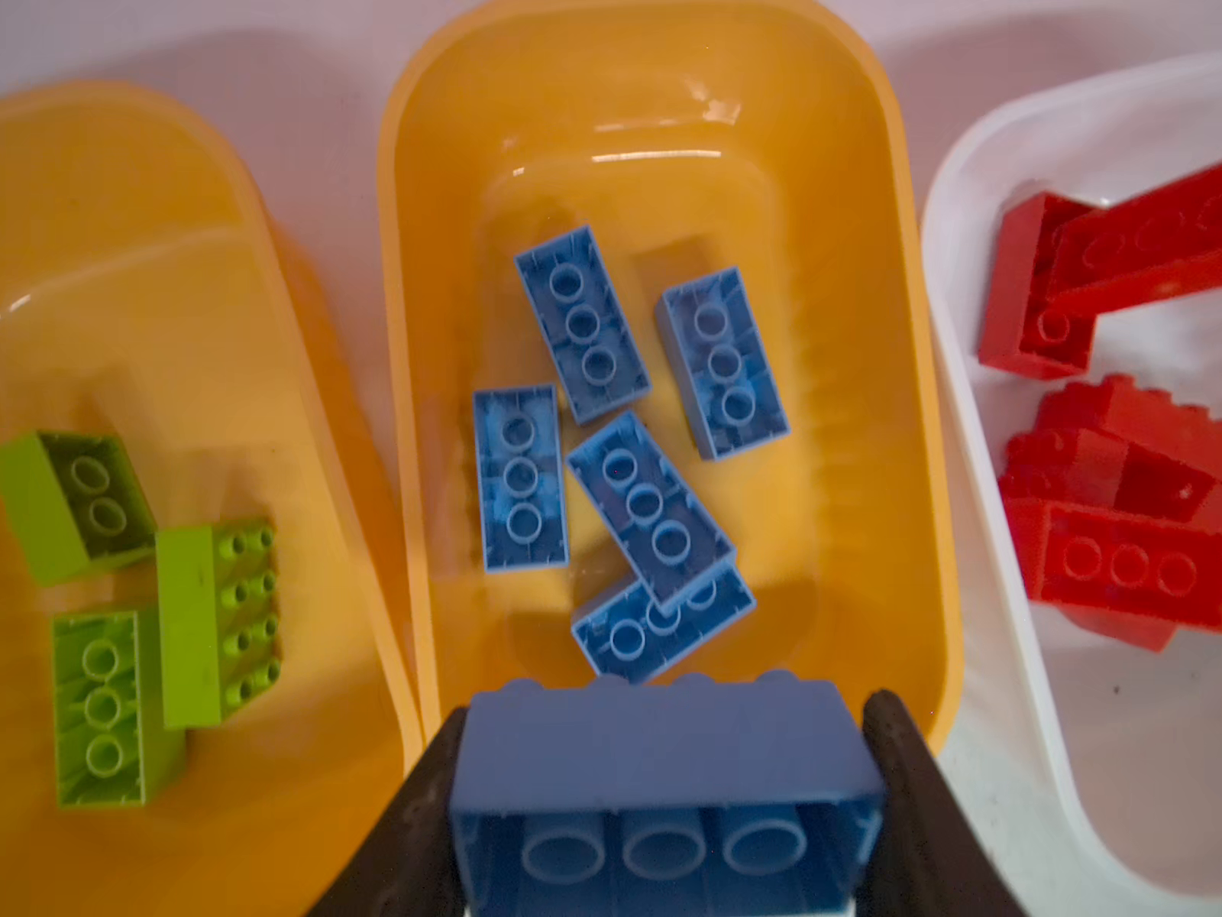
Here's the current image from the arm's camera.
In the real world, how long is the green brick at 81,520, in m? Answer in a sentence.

Along its longest axis, the green brick at 81,520 measures 0.050 metres.

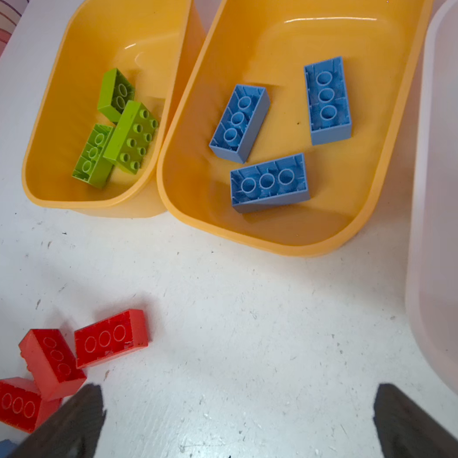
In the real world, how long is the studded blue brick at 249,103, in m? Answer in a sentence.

Along its longest axis, the studded blue brick at 249,103 measures 0.070 metres.

